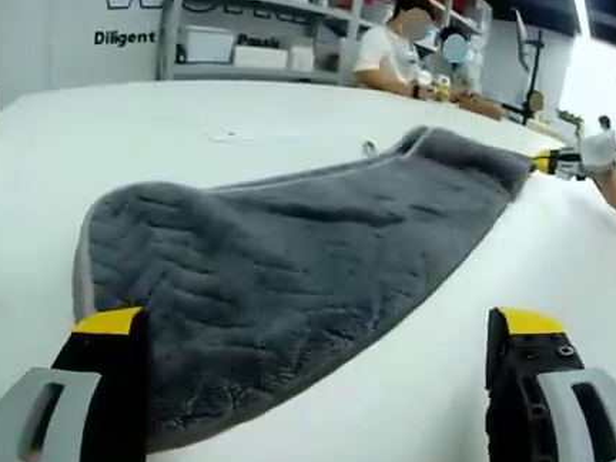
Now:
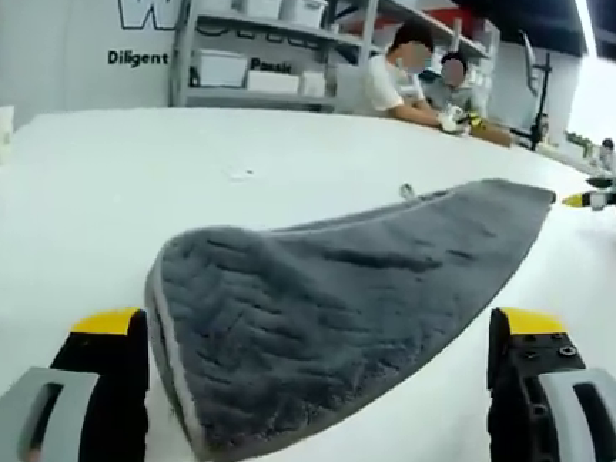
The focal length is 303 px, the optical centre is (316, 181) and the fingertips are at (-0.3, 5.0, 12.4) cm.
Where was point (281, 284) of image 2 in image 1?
[216, 241]
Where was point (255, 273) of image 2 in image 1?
[188, 229]
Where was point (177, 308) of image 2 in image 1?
[100, 271]
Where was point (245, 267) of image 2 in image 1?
[177, 223]
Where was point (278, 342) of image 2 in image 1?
[206, 307]
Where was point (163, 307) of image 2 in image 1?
[85, 270]
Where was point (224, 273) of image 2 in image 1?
[154, 230]
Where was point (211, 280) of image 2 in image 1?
[140, 239]
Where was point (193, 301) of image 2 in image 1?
[117, 263]
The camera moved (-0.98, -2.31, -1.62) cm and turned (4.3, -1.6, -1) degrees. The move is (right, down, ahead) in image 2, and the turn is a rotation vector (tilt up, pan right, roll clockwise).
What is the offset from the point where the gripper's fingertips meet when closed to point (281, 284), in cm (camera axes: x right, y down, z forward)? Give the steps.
Same point in image 1: (216, 241)
Lens distortion: too large to triangulate
Depth ≈ 20.0 cm
Right of the camera ≈ -2.4 cm
Down from the camera ≈ 7.2 cm
From the fingertips = (right, down, depth) − fingertips = (-2.4, 7.2, 20.0) − (-0.3, 5.0, 12.4) = (-2.1, 2.2, 7.6) cm
Between the fingers? no
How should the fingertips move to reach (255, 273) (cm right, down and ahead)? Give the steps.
Same point in image 1: (188, 229)
Lens distortion: too large to triangulate
Depth ≈ 20.5 cm
Right of the camera ≈ -4.3 cm
Down from the camera ≈ 6.5 cm
From the fingertips = (right, down, depth) − fingertips = (-4.3, 6.5, 20.5) − (-0.3, 5.0, 12.4) = (-4.0, 1.5, 8.1) cm
Between the fingers? no
